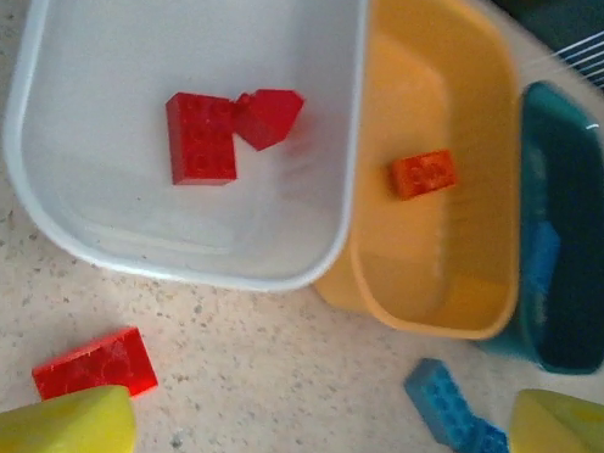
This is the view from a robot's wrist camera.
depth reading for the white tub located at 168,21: 28.2 centimetres
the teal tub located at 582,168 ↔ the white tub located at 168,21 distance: 41.7 centimetres
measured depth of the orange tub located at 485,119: 39.1 centimetres
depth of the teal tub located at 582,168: 47.4 centimetres
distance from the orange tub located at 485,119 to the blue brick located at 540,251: 14.4 centimetres
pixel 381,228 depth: 35.9 centimetres
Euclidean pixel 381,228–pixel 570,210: 24.7 centimetres
